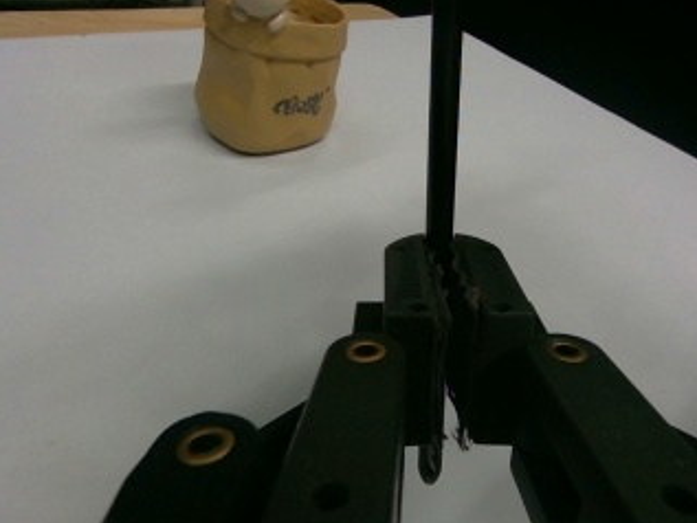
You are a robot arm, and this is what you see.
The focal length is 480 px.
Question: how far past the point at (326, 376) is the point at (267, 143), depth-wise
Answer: Approx. 21.1 centimeters.

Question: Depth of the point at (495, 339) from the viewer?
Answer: Approx. 7.8 centimeters.

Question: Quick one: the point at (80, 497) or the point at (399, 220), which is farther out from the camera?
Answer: The point at (399, 220).

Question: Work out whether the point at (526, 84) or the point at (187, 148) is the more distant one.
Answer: The point at (526, 84).

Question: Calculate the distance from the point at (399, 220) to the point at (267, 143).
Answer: Approx. 8.8 centimeters.

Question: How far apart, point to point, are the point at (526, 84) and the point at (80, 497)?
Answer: Approx. 49.2 centimeters.

